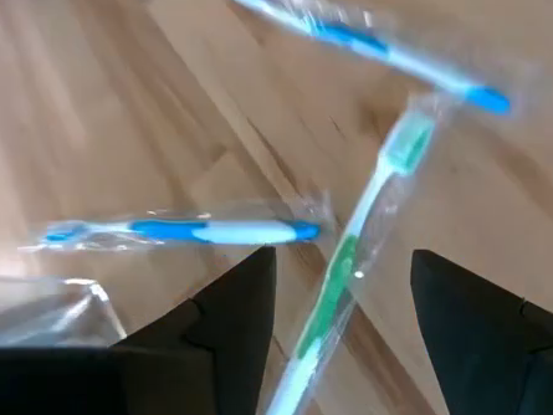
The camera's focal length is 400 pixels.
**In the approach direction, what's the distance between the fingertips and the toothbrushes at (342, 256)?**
About 3 inches.

